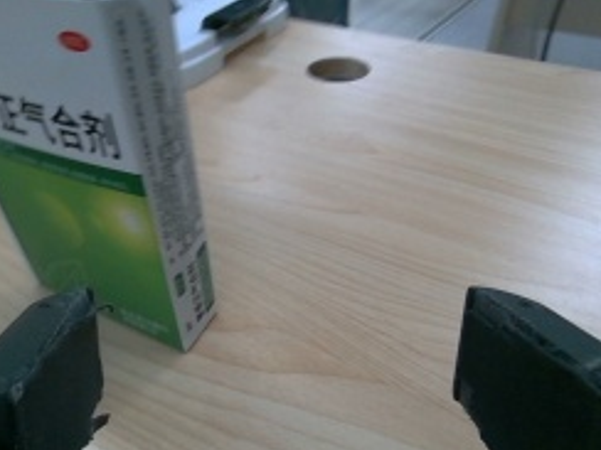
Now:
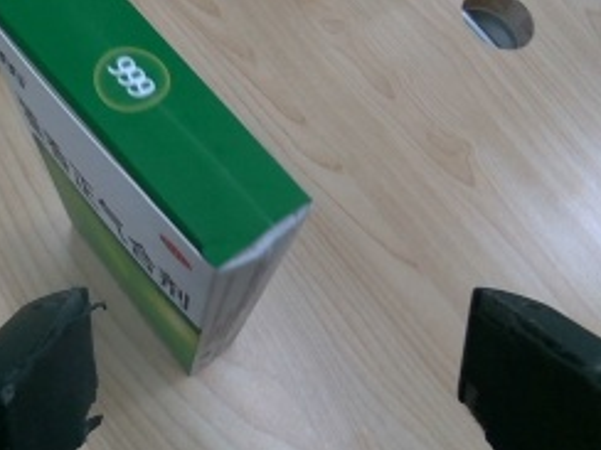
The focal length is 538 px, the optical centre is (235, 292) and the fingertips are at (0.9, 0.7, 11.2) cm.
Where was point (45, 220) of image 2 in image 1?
[10, 289]
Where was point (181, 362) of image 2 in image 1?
[172, 345]
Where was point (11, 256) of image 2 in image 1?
out of view
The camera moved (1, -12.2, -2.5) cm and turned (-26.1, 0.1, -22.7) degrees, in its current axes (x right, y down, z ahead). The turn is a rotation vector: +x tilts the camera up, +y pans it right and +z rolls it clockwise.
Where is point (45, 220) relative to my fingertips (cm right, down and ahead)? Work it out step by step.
In image 1: (10, 289)
Lens distortion: small
Corrected for the turn = (10, 289) rotated by (26.1, -0.1, 22.7) degrees = (48, -77)
Disparity in y = -77 − 220 = -297 px
Pixels from centre = -77 − 292 = -369 px
Depth = (focal length × move down − pixels from centre × move ahead) ÷ disparity = (538 × (-12.2) − (-369) × (-2.5)) ÷ (-297) = (-6563.6 − 922.5) ÷ (-297) = -7486.1 ÷ (-297) = 25.2 cm
Right of the camera = (x − centre x) × depth ÷ focal length = (45 − 235) × 25.2 ÷ 538 = -8.9 cm
Down from the camera = (y − centre y) × depth ÷ focal length = (220 − 292) × 25.2 ÷ 538 = -3.4 cm
From the fingertips = (right, down, depth) − fingertips = (-8.9, -3.4, 25.2) − (0.9, 0.7, 11.2) = (-9.8, -4.1, 14.0) cm
Would closing now pinch that exact spot? no
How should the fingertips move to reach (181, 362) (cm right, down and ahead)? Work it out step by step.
In image 1: (172, 345)
Lens distortion: small
Corrected for the turn = (172, 345) rotated by (26.1, -0.1, 22.7) degrees = (201, 66)
Disparity in y = 66 − 362 = -296 px
Pixels from centre = 66 − 292 = -226 px
Depth = (focal length × move down − pixels from centre × move ahead) ÷ disparity = (538 × (-12.2) − (-226) × (-2.5)) ÷ (-296) = (-6563.6 − 565) ÷ (-296) = -7128.6 ÷ (-296) = 24.1 cm
Right of the camera = (x − centre x) × depth ÷ focal length = (181 − 235) × 24.1 ÷ 538 = -2.4 cm
Down from the camera = (y − centre y) × depth ÷ focal length = (362 − 292) × 24.1 ÷ 538 = 3.1 cm
From the fingertips = (right, down, depth) − fingertips = (-2.4, 3.1, 24.1) − (0.9, 0.7, 11.2) = (-3.3, 2.4, 12.9) cm
Would closing now pinch that exact spot? no
